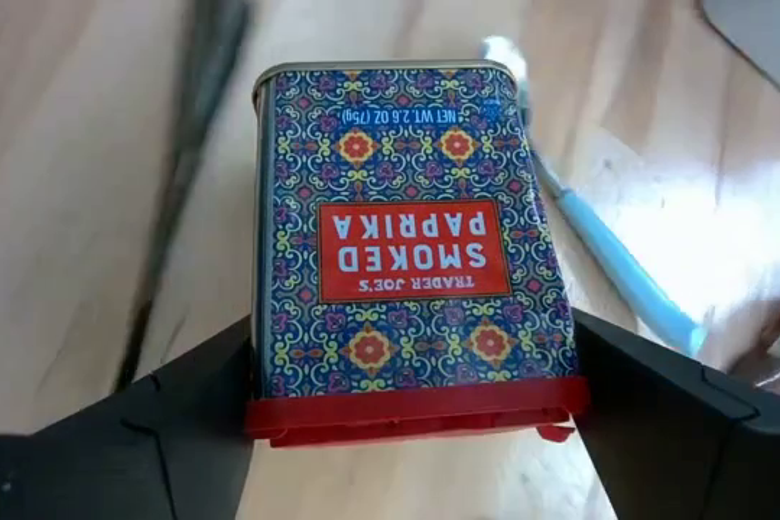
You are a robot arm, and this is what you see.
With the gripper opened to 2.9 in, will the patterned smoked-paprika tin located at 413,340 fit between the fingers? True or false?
True.
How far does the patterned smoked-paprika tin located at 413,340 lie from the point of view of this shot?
85 mm from the camera.
